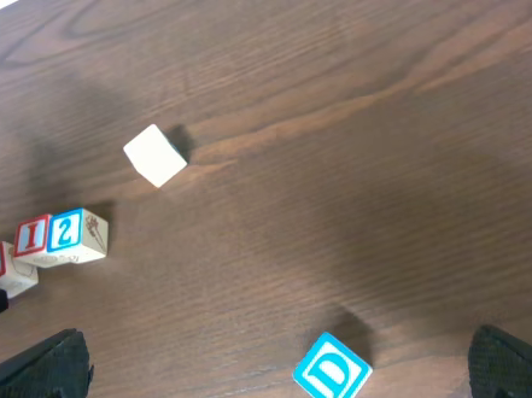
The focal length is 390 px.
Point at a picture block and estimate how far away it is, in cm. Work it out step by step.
Location: (76, 227)
Opposite edges: (76, 262), (79, 209)
Size in pixels = √((79 - 76)² + (262 - 209)²) = 53 px
Physical size ≈ 4.1 cm
Depth = focal length × physical size / size in pixels = 390 × 4.1 / 53 = 30.2 cm
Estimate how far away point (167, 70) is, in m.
0.360
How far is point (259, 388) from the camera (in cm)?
23.4
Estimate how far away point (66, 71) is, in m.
0.400
